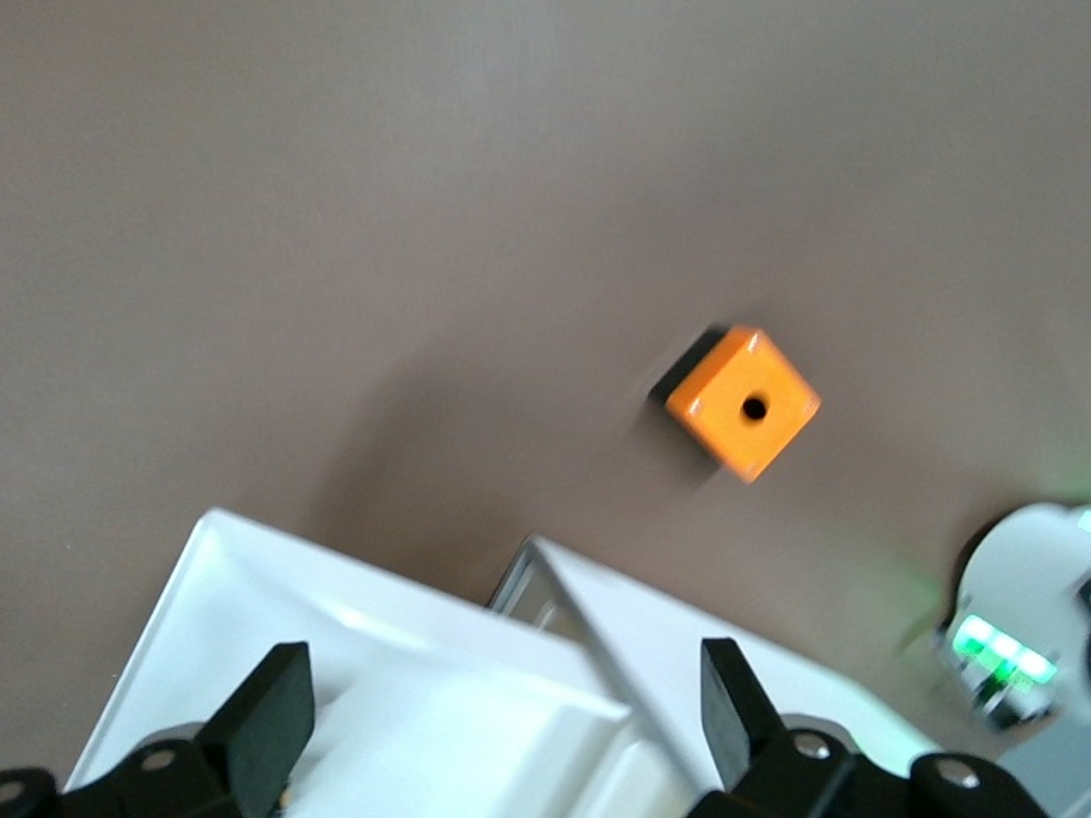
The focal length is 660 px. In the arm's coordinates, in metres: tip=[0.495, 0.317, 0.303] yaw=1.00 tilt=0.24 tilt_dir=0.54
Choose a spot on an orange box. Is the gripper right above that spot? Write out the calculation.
Orange box: pixel (733, 391)
Going straight down, the gripper lands at: (432, 403)
Offset right in the picture ≈ 0.197 m
Offset up in the picture ≈ 0.009 m
Picture right, in the arm's axes = (cos(yaw), sin(yaw)) = (cos(1.00), sin(1.00)) = (0.540, 0.841)
Picture up, in the arm's axes = (-sin(yaw), cos(yaw)) = (-0.841, 0.540)
Move = offset right × picture right + offset up × picture up = 0.197 × (0.540, 0.841) + 0.009 × (-0.841, 0.540) = (0.099, 0.171) m
Target = tip + move = (0.495, 0.317) + (0.099, 0.171) = (0.594, 0.488) m
Distance to move = √(0.099² + 0.171²) = 0.198 m
Lined up (within 0.02 m)? 0.198 ≥ 0.02, so no
